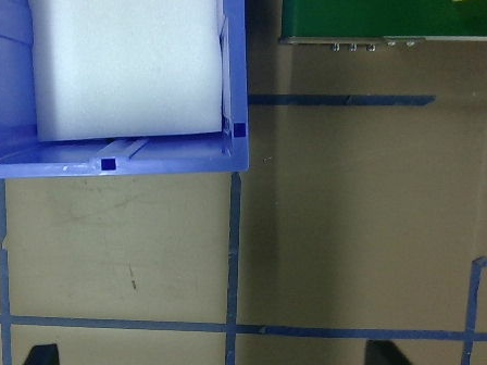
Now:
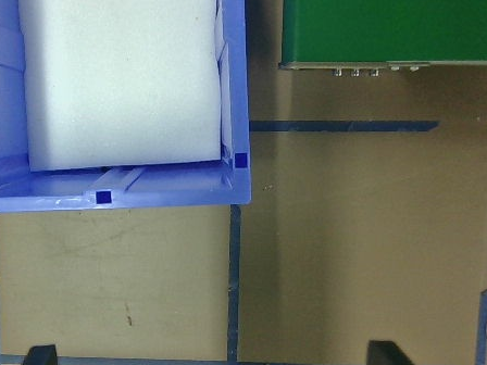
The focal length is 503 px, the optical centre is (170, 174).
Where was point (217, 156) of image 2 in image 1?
[218, 128]
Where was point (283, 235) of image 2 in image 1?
[281, 205]
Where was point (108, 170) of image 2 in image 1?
[113, 140]
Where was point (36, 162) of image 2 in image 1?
[44, 133]
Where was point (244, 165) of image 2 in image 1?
[242, 134]
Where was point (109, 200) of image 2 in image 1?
[113, 167]
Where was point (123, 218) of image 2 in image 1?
[127, 187]
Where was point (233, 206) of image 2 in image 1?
[233, 176]
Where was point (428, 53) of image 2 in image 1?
[424, 29]
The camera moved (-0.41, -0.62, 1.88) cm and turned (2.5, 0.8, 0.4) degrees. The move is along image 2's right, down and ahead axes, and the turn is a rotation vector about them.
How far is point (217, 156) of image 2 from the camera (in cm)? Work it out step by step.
Match in image 1: (218, 128)
Lens distortion: small
Without the rotation = (218, 128) rotated by (-2.5, -0.8, -0.4) degrees = (211, 150)
Disparity in x = 211 - 217 = -6 px, too small to triangulate
Estimated depth ~ 43.6 cm
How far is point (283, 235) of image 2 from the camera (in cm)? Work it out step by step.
Match in image 1: (281, 205)
Lens distortion: small
Without the rotation = (281, 205) rotated by (-2.5, -0.8, -0.4) degrees = (274, 226)
Disparity in x = 274 - 283 = -9 px, too small to triangulate
Estimated depth ~ 47.6 cm
